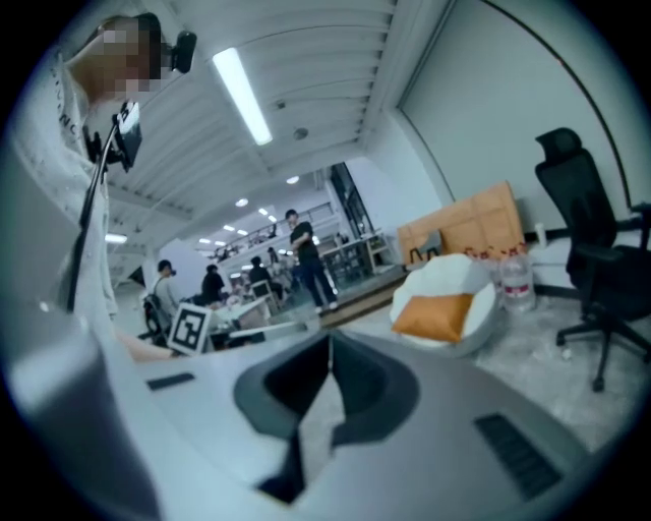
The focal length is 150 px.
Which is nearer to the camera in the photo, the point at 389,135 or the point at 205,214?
the point at 389,135

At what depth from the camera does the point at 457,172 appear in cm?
129.7

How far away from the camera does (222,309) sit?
1.812 m

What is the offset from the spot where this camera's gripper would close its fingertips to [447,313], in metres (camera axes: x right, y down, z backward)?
(0.696, 0.284, -0.626)

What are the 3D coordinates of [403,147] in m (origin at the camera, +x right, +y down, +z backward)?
(1.006, -1.476, -1.694)

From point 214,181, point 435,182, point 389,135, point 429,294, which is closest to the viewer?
point 429,294

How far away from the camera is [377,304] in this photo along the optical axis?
2015 mm

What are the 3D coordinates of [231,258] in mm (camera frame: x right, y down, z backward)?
(-3371, 96, -4786)

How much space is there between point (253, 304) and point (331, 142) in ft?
9.518

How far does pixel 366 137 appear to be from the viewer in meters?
2.285

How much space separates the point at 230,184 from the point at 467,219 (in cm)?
349.7

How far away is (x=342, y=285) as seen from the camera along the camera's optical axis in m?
3.050

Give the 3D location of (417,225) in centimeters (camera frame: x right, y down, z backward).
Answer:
(130.4, -45.3, -204.8)

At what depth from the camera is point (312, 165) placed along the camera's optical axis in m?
2.551

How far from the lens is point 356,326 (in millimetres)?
1796

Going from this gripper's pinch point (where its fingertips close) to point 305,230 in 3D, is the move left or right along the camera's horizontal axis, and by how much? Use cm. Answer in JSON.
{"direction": "left", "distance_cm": 35.7}

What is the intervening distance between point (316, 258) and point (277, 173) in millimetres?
1714

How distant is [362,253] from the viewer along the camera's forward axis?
3071 mm

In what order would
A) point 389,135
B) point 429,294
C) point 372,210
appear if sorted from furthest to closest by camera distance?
point 372,210 > point 389,135 > point 429,294

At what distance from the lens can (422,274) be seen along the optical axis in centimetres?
131.0

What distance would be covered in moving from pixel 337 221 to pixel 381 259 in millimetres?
3009

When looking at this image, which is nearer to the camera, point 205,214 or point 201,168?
point 201,168

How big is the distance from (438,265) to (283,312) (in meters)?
2.450

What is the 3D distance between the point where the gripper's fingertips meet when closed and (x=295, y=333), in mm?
110

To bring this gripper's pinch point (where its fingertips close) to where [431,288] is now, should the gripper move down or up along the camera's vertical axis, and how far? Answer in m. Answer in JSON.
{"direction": "down", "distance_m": 0.238}

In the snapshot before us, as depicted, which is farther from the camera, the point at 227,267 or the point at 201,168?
the point at 227,267

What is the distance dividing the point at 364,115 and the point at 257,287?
3.572 meters
